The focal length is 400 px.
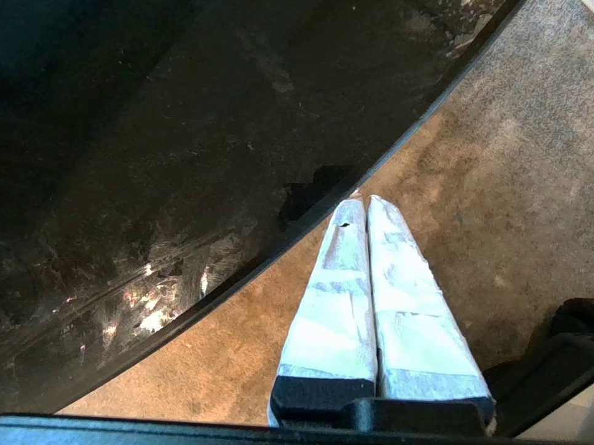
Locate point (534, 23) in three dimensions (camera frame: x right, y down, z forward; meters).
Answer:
(0.320, -0.269, 0.518)

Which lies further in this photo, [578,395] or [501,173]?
[501,173]

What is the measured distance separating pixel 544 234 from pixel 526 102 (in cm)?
18.3

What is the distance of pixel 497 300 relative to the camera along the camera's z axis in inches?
21.32

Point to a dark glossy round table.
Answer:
(115, 154)

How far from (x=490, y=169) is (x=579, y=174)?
4.83 inches

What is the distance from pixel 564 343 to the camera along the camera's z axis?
0.344m

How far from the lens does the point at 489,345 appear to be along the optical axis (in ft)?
1.790

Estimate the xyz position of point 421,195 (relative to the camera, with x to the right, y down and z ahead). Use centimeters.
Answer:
(17.2, -3.7, 54.3)

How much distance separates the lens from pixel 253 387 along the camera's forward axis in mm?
576

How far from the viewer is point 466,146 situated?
534mm

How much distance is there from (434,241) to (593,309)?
20.3 cm

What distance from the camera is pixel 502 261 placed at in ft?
1.765

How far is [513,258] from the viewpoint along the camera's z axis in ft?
1.760

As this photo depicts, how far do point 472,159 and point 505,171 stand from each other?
4.9 centimetres

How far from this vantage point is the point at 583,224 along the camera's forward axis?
1.723 ft

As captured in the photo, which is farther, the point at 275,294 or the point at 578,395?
the point at 275,294
